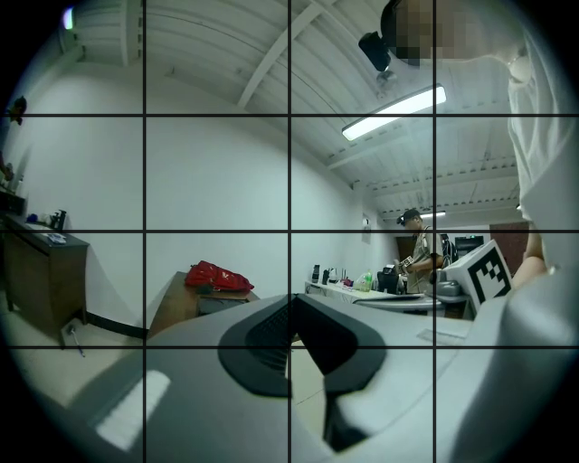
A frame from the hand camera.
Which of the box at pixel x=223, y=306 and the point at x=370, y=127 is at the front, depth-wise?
The box at pixel x=223, y=306
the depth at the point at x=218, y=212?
1.20 metres
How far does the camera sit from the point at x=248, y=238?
1.38 metres
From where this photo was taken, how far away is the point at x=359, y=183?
2.80 metres
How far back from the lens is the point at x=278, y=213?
1.62 metres
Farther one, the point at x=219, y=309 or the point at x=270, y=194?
The point at x=270, y=194
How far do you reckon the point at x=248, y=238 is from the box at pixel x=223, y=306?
0.92 metres
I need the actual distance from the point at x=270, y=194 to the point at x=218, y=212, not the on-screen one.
0.63 metres
